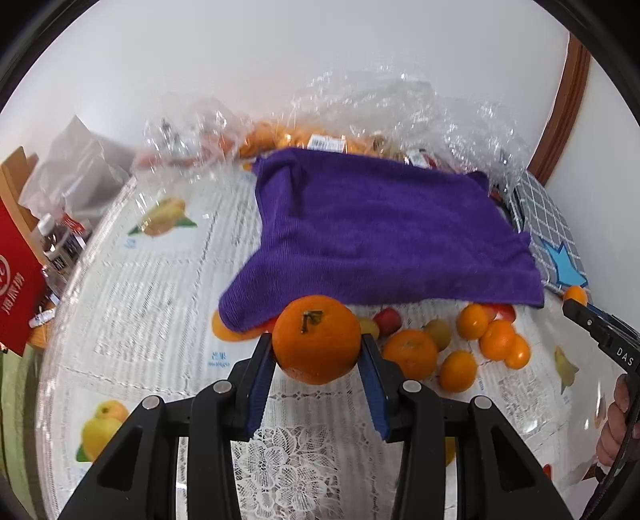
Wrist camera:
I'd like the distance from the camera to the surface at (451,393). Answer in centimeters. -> 16.7 cm
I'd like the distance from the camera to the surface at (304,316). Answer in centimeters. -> 10.4 cm
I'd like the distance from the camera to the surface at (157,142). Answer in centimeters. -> 24.9 cm
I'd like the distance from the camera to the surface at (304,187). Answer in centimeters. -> 29.9 cm
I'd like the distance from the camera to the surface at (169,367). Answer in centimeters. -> 15.2 cm
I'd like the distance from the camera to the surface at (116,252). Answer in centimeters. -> 20.6 cm
